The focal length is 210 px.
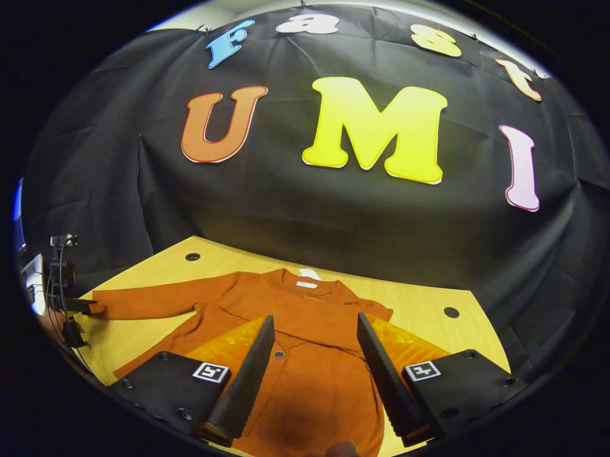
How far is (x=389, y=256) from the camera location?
1.815 feet

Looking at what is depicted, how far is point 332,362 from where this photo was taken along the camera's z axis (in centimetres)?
30.0

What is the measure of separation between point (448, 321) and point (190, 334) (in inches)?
24.85

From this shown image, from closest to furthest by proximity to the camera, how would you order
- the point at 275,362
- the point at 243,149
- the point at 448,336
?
1. the point at 275,362
2. the point at 448,336
3. the point at 243,149

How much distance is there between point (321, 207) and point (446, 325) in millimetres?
505

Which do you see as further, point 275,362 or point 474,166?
point 474,166

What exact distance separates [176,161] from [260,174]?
346mm

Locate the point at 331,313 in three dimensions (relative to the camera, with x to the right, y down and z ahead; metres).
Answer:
(0.060, 0.228, 0.438)

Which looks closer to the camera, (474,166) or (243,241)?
(474,166)

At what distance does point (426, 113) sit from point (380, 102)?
0.125 meters

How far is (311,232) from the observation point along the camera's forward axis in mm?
579

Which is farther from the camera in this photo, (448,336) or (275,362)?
(448,336)

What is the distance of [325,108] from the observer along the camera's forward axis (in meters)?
0.443

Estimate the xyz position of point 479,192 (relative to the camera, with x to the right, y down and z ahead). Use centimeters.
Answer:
(46.4, -11.7, 39.0)

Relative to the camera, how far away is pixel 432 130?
382 millimetres

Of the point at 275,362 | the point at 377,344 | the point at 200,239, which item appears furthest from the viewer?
the point at 200,239

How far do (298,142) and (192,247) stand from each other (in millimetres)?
569

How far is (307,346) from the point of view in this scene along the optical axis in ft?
1.108

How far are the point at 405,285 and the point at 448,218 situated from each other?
284mm

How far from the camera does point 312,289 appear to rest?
0.536 metres

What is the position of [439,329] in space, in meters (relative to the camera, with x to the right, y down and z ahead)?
(0.339, 0.293, 0.374)

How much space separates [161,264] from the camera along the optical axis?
1.807 ft

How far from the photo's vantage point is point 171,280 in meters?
0.483
